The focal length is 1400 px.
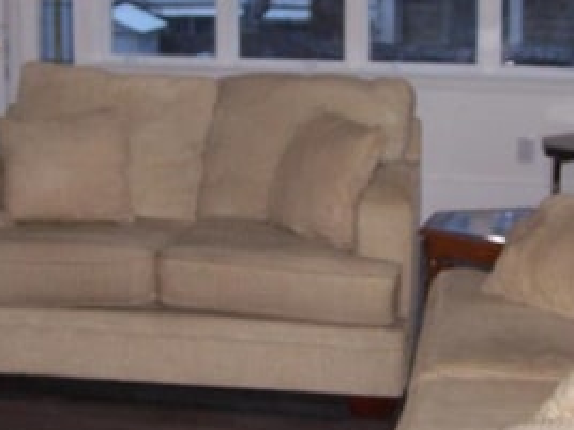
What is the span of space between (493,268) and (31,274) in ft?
4.72

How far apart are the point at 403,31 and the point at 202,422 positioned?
3.22 metres

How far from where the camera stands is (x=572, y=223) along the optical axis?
12.6 feet

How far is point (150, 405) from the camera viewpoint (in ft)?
14.6

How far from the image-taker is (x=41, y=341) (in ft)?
14.5

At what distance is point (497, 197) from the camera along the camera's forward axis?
6880 mm

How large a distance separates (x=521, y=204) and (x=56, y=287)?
123 inches

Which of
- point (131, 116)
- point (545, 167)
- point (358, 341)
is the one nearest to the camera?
point (358, 341)

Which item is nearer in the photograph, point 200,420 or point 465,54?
point 200,420

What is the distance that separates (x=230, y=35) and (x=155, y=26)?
1.29 feet

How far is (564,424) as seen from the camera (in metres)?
2.35

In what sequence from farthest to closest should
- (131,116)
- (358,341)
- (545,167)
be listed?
(545,167) → (131,116) → (358,341)

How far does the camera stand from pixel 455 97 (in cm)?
689

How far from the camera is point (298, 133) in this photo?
15.5 feet

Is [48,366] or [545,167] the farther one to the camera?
[545,167]

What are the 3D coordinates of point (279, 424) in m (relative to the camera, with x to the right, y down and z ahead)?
(-0.02, 0.63, 4.27)

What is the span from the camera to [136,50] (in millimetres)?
7181

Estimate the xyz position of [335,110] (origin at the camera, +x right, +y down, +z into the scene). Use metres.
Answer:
(0.17, -0.36, 4.81)

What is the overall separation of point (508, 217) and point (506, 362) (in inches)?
58.9

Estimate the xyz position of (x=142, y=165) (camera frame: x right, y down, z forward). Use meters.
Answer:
(-0.51, -0.17, 4.94)

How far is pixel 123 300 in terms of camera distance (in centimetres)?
443

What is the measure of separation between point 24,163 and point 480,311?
1.73m

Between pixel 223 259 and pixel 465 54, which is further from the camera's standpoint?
pixel 465 54
